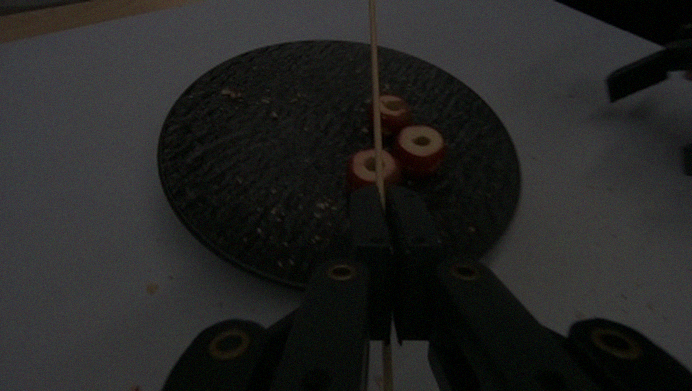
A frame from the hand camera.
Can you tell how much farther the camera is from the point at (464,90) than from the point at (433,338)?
180 millimeters more distance.
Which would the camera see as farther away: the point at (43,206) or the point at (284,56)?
The point at (284,56), it's more distant.
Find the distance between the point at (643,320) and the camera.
178 millimeters or so.
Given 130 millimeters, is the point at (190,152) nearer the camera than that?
no
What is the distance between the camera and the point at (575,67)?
The camera is 338 millimeters from the point at (575,67).
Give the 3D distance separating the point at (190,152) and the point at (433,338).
About 166 millimeters, straight-line.
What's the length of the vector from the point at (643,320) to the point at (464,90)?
Roughly 171 millimeters.
